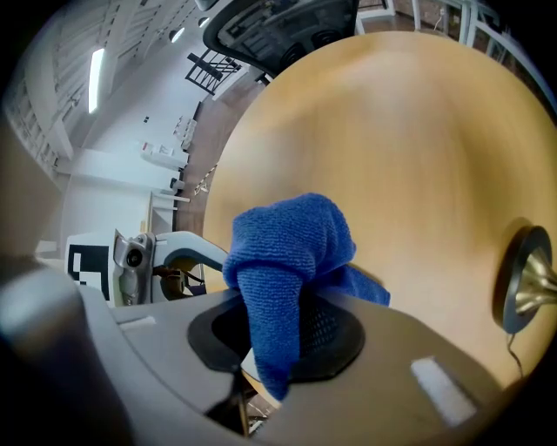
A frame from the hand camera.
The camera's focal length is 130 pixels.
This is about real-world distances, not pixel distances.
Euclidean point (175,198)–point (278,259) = 2.84 metres.
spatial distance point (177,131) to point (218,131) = 1.55 metres.
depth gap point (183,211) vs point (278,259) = 2.35 metres.
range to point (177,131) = 2.40 metres.
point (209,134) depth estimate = 2.19 metres.
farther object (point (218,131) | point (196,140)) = Point (196,140).
